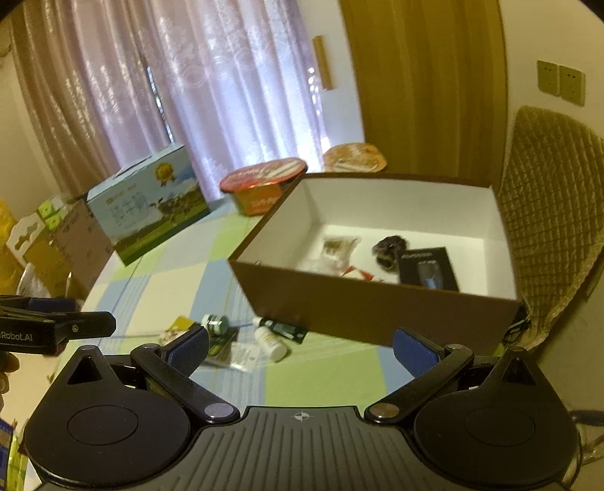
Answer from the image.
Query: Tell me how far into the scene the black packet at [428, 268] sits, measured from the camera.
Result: The depth is 0.353 meters.
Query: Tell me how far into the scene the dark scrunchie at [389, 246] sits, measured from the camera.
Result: The depth is 0.422 meters.
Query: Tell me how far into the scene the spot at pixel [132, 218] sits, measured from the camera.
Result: The depth is 0.579 meters.
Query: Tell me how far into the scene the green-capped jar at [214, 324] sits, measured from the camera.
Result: The depth is 0.384 meters.
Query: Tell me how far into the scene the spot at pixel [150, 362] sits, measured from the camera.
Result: The depth is 0.075 meters.
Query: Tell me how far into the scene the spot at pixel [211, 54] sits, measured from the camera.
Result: The depth is 1.093 meters.
